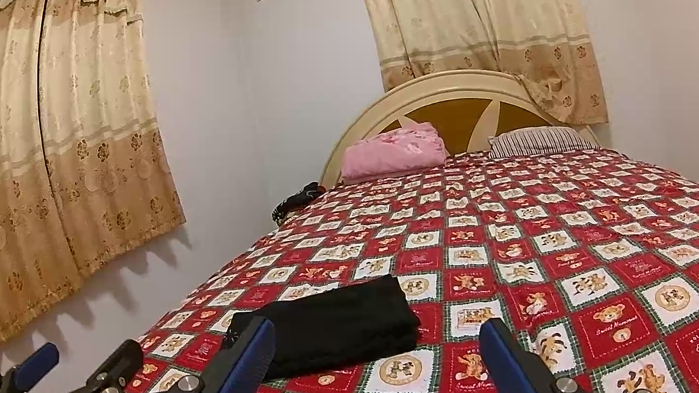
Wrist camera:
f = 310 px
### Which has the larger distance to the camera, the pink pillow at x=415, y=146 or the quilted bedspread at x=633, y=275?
That's the pink pillow.

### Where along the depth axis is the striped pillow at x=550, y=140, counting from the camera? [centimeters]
Estimated at 140.2 cm.

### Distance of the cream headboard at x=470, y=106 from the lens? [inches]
Estimated at 67.7 in.

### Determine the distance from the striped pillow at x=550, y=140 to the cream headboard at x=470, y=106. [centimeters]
Straight line: 55.6 cm.

